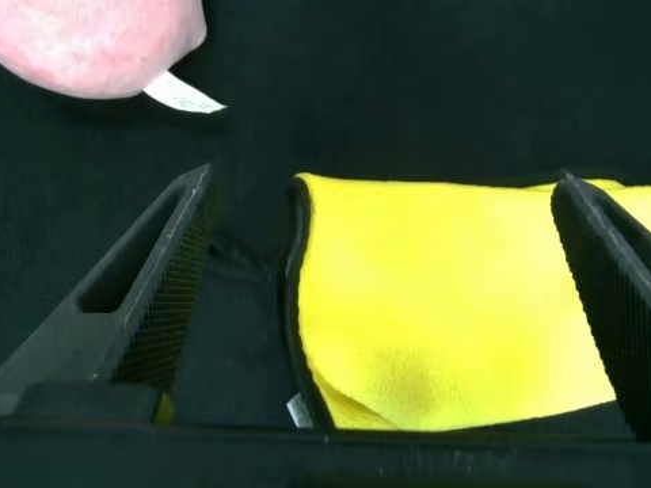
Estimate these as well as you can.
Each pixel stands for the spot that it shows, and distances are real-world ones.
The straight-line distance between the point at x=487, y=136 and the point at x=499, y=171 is 26 mm.
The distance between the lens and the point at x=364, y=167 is 275 mm.
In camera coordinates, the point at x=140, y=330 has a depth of 80 mm.
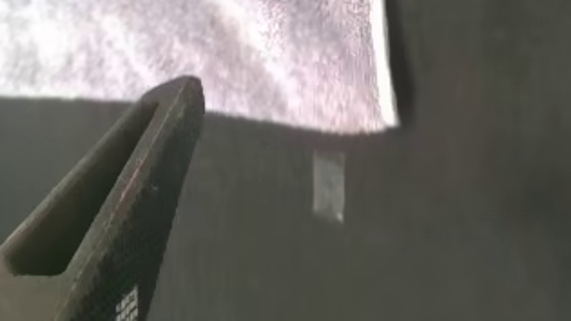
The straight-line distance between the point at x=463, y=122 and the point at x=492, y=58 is 28 mm.
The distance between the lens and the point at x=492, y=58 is 222 mm.
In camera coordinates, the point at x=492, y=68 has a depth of 223 mm.
